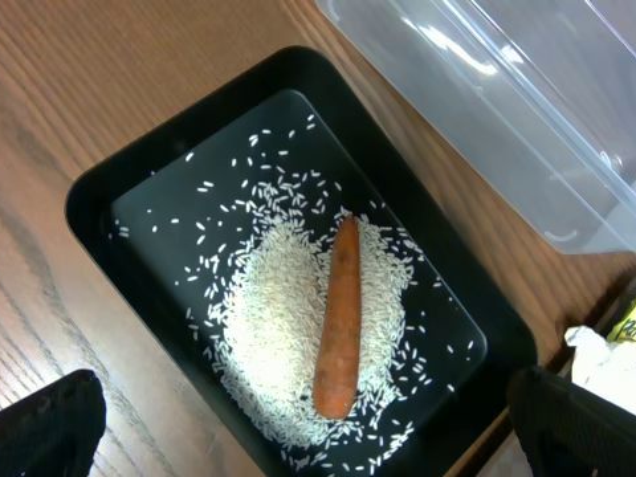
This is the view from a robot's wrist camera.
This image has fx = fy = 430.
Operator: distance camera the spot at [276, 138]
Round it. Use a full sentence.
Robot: Relative to the camera, the spot at [276, 138] sits at a depth of 0.30 meters.
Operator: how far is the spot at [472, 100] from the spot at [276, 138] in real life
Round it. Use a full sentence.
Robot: Going straight from the spot at [276, 138] to the spot at [472, 100] covers 0.13 meters.
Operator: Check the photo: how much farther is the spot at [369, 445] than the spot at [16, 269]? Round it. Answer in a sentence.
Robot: The distance from the camera to the spot at [369, 445] minus the distance to the spot at [16, 269] comes out to 0.04 meters.
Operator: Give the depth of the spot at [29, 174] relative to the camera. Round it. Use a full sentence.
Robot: Measured from the camera, the spot at [29, 174] is 0.26 meters away.
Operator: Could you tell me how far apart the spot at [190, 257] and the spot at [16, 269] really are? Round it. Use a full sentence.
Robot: The actual distance between the spot at [190, 257] and the spot at [16, 269] is close to 0.10 meters.
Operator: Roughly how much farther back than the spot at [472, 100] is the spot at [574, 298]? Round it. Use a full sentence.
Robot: The distance from the camera to the spot at [574, 298] exceeds that to the spot at [472, 100] by 0.07 meters.
